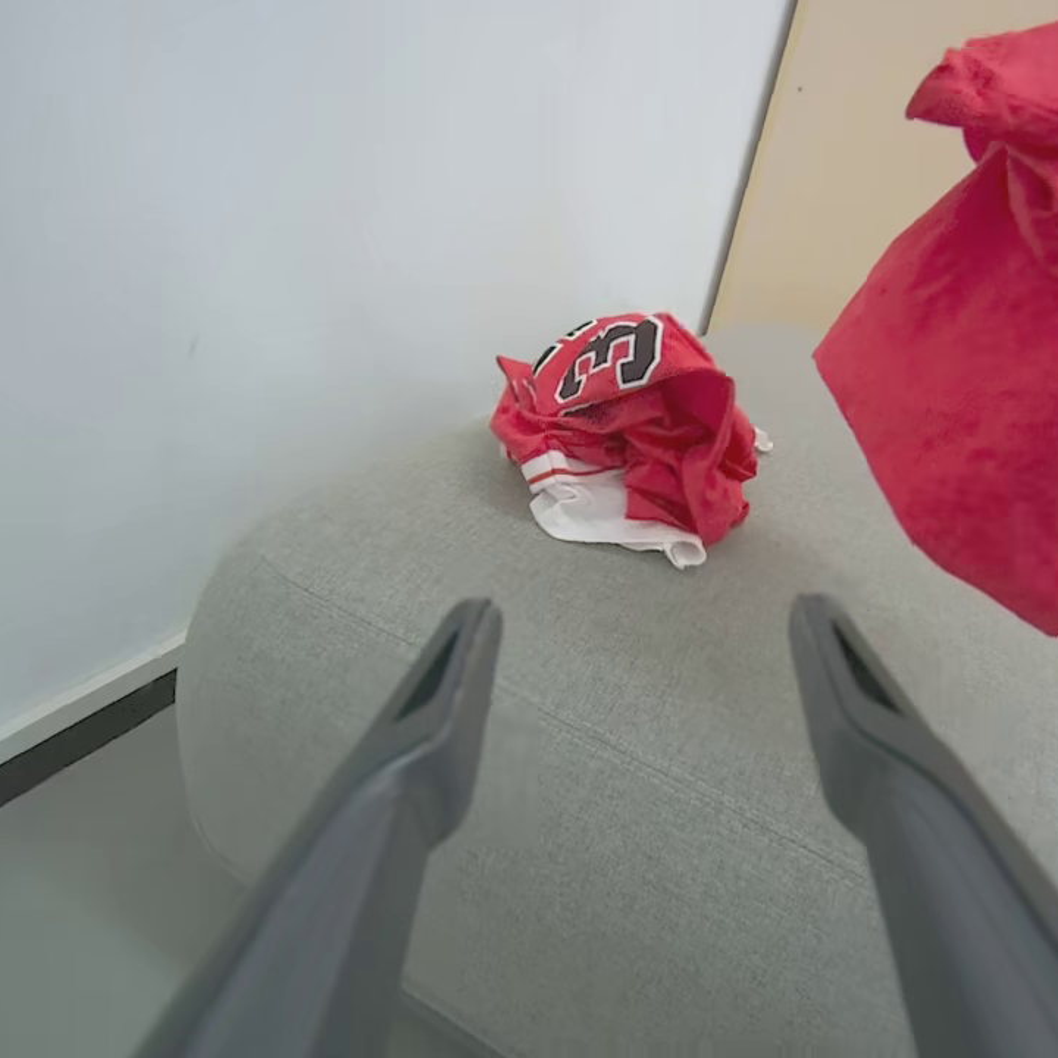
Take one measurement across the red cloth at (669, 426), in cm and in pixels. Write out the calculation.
Actual size ≈ 15.7 cm
Opposite edges: (536, 360), (756, 469)
Size in the image = √((756 − 536)² + (469 − 360)²) = 246 px
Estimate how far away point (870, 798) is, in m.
0.077
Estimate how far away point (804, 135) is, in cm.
137.5
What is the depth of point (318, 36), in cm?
54.3
